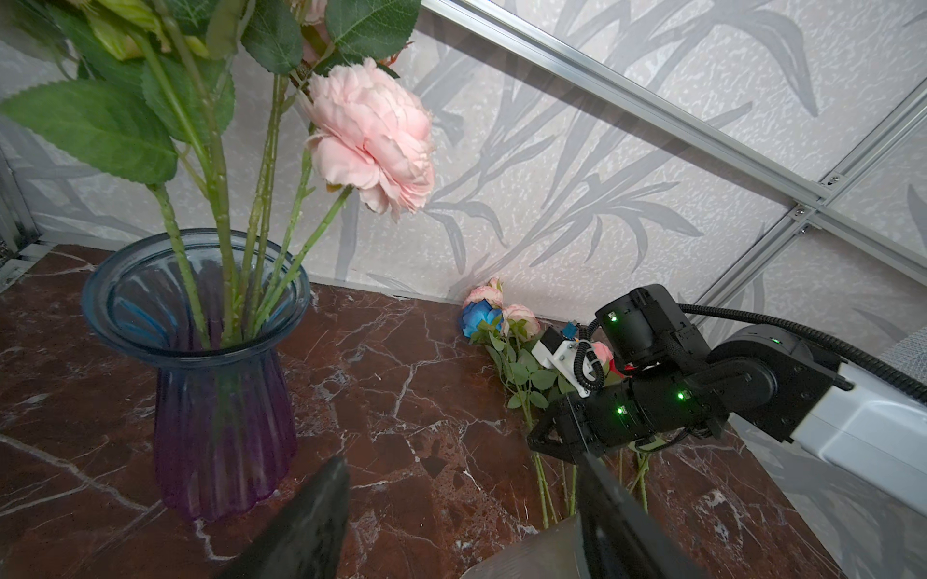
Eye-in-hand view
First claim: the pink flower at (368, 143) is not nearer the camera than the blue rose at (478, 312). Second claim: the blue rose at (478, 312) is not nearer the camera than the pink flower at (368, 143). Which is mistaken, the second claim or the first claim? the first claim
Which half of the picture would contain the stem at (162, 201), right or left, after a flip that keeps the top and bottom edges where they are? right
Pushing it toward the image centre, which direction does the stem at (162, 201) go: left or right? right
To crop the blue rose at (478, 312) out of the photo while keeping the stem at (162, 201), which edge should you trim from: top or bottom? bottom
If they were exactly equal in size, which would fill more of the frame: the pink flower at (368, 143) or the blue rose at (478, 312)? the pink flower
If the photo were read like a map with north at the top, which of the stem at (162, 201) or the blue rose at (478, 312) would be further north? the stem
